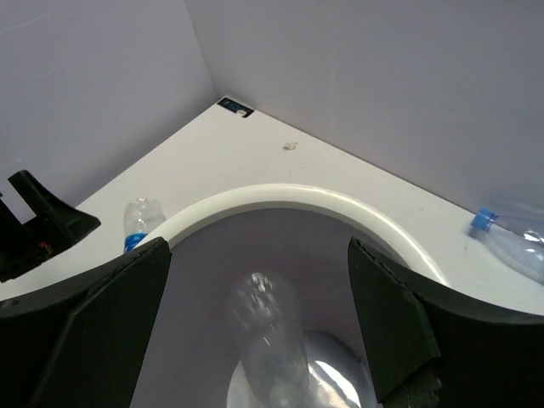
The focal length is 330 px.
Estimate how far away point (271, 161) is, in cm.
68.9
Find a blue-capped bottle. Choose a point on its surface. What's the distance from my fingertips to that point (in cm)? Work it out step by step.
Where the fingertips would meet: at (258, 246), depth ≈ 14.9 cm
Blue-capped bottle: at (516, 240), depth ≈ 48.4 cm
Ahead = object depth - fingertip depth = 48.4 - 14.9 = 33.5 cm
Right of the fingertips ≈ 36.5 cm
Down from the fingertips ≈ 2.9 cm
Straight-line distance = √(ahead² + right² + down²) = √(33.5² + 36.5² + 2.9²) = 49.6 cm
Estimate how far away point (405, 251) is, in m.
0.229
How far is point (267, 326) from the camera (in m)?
0.348
